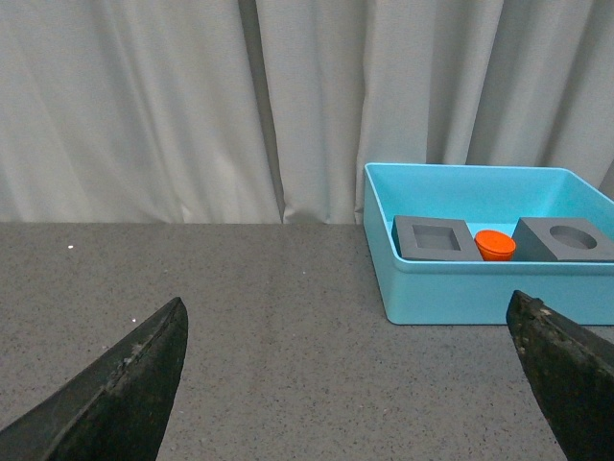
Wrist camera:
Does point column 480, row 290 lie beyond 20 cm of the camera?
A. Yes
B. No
A
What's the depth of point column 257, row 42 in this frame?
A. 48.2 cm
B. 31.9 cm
A
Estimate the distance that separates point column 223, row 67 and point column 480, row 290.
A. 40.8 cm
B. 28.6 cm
A
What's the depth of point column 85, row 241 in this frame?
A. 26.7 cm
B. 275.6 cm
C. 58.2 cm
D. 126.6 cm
C
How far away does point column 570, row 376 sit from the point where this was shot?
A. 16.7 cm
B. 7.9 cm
B
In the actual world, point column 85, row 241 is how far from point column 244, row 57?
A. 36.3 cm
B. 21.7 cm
A
